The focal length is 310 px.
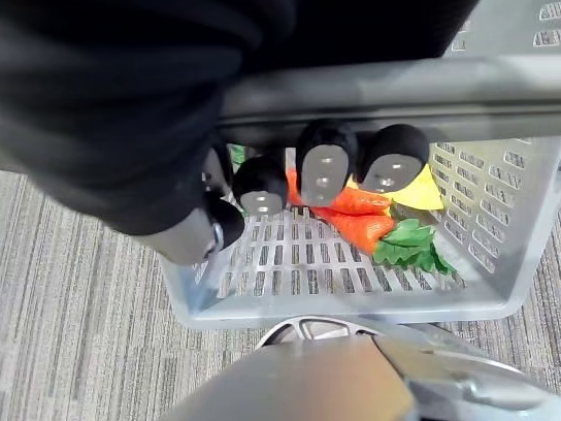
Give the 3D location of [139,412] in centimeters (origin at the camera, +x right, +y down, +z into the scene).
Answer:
(-27.0, 38.7, 57.1)

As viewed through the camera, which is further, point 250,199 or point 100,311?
point 100,311

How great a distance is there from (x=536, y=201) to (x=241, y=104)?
212mm

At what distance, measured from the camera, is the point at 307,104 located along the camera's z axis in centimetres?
8.2

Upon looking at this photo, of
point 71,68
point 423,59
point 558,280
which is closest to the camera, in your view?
point 71,68

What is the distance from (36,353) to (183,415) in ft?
2.538

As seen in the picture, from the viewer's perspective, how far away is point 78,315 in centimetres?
64.8

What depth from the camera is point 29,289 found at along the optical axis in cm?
68.4

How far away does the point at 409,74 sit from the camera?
0.256ft

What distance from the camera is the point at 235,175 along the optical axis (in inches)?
3.77

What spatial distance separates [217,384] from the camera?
121mm

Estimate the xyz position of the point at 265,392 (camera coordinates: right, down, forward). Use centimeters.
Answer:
(-0.5, 6.6, 11.1)

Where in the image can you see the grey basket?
(516, 217)

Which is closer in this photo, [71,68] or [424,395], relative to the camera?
[71,68]

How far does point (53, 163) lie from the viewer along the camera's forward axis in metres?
0.054

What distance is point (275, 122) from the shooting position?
3.39 inches

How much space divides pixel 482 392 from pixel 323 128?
10.0cm

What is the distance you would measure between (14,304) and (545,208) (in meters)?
0.938
